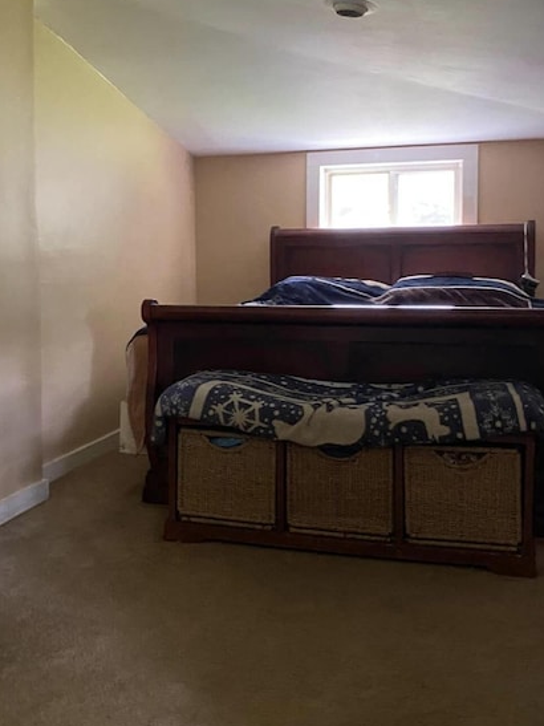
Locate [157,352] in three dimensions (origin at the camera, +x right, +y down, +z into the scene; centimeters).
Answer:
(-45, -4, 310)

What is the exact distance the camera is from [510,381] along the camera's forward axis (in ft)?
8.80

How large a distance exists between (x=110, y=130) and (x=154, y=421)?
1882 mm

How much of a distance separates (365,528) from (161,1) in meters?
2.09

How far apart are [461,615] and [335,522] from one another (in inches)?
20.7

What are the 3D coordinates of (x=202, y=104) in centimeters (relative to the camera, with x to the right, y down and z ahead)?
(-37, -139, 420)

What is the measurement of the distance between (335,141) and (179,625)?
3.43m

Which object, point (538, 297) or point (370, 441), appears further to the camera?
point (538, 297)

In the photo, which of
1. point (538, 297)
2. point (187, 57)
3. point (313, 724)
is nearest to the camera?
point (313, 724)

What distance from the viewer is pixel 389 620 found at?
2201 millimetres

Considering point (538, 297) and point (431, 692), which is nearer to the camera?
point (431, 692)

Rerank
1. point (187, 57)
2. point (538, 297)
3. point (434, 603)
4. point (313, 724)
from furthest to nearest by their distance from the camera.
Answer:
1. point (538, 297)
2. point (187, 57)
3. point (434, 603)
4. point (313, 724)

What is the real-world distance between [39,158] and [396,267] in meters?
2.33

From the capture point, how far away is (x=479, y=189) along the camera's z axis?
4.81m

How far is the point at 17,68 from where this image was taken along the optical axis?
2.93 meters

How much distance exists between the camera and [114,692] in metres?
1.81

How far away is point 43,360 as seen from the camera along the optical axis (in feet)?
11.3

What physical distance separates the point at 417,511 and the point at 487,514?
21 cm

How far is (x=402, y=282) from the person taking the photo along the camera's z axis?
4569 millimetres

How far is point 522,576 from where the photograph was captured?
2.50 metres

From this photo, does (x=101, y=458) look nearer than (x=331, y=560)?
No

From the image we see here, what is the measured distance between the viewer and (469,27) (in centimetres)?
301

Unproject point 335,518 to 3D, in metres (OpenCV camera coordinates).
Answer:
(0.20, 0.50, 2.64)
